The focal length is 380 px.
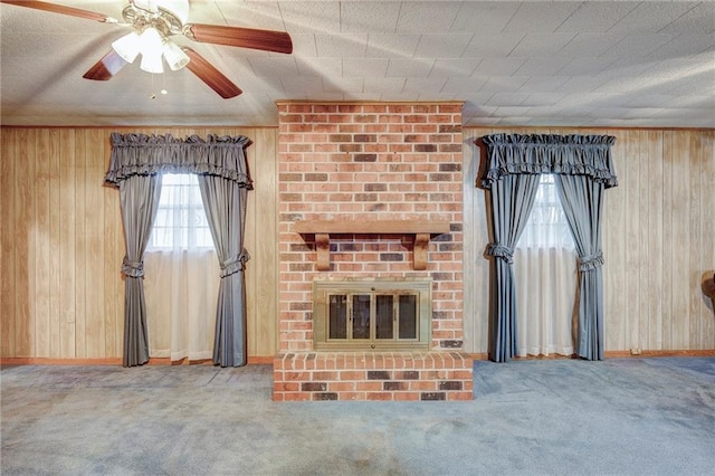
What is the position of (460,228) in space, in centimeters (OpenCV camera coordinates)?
(81, -7, 300)

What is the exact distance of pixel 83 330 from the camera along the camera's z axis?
145 inches

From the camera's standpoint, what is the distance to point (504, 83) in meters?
2.71

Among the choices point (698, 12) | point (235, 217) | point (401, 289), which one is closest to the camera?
point (698, 12)

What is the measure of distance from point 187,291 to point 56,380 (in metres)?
1.21

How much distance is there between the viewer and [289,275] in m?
3.00

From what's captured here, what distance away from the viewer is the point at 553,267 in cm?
378

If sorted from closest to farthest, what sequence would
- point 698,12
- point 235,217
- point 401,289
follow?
point 698,12, point 401,289, point 235,217

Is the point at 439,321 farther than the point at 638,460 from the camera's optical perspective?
Yes

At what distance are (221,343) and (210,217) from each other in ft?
3.88

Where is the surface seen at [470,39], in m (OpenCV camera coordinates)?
(0.63, -1.09, 2.11)

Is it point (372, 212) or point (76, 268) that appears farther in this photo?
point (76, 268)

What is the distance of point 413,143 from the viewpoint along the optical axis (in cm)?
302

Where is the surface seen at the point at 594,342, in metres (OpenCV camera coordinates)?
(2.27, 1.00, 3.66)

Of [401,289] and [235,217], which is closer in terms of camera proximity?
[401,289]

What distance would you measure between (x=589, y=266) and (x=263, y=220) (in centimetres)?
318

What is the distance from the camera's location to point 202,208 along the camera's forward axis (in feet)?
12.1

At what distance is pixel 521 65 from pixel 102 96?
305 centimetres

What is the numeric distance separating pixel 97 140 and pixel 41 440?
2.67 m

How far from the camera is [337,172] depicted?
3.00 meters

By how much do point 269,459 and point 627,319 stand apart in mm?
3649

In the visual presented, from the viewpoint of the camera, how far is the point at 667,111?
332cm

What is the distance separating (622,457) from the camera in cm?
208
